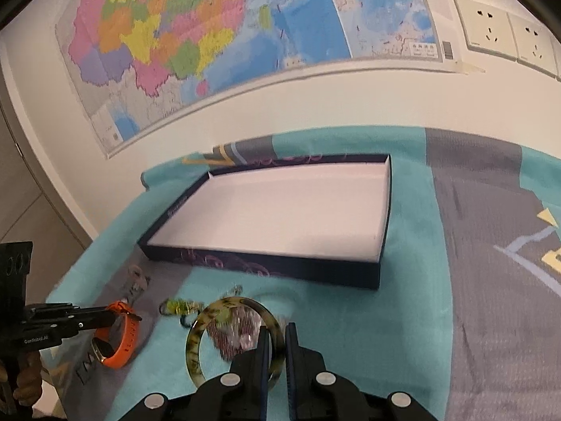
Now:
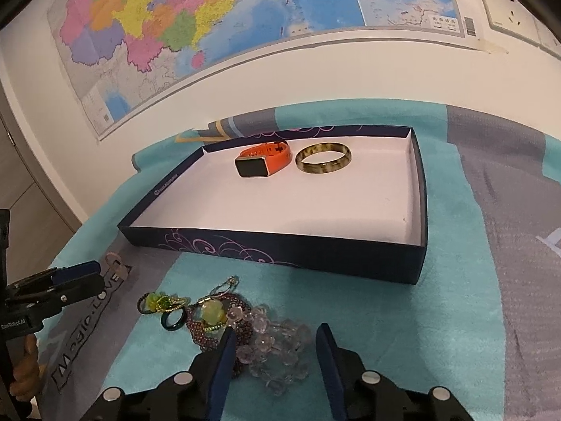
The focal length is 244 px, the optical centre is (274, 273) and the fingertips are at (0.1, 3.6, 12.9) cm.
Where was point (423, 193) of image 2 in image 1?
[387, 215]
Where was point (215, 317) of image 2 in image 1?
[224, 317]
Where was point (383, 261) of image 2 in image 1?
[350, 272]
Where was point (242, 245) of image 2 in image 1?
[245, 261]
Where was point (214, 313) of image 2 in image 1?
[223, 313]
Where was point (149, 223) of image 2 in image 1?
[165, 242]
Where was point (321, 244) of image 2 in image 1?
[304, 259]
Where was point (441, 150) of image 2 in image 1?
[415, 172]
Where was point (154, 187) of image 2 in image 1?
[168, 208]
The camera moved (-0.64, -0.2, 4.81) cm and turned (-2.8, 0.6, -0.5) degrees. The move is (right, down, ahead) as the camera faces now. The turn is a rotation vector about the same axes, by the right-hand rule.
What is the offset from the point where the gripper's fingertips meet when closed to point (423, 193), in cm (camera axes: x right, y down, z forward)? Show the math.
Same point in image 1: (387, 215)
Lens distortion: too large to triangulate
Estimated depth: about 13.4 cm
Right of the camera: about 9.9 cm
Down from the camera: about -5.3 cm
From the fingertips = (right, down, depth) - fingertips = (9.9, -5.3, 13.4) - (0.1, 3.6, 12.9) = (9.8, -8.9, 0.5) cm
If I closed now, would that point be between the fingertips? no
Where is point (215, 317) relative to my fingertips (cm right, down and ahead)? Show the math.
Same point in image 1: (224, 317)
Lens distortion: small
Corrected for the turn = (224, 317) rotated by (2.8, -0.6, 0.5) degrees = (221, 304)
Disparity in y = 304 - 317 = -13 px
Pixels from centre = 304 - 273 = 31 px
Depth = (focal length * move down - pixels from centre * move ahead) / disparity = (244 * (-0.2) - 31 * 4.81) / (-13) = (-48.8 - 149.11) / (-13) = -197.91 / (-13) = 15.2 cm
Right of the camera: about -3.8 cm
Down from the camera: about 2.9 cm
From the fingertips = (right, down, depth) - fingertips = (-3.8, 2.9, 15.2) - (0.1, 3.6, 12.9) = (-3.9, -0.7, 2.3) cm
If I closed now, would that point be between the fingertips? no
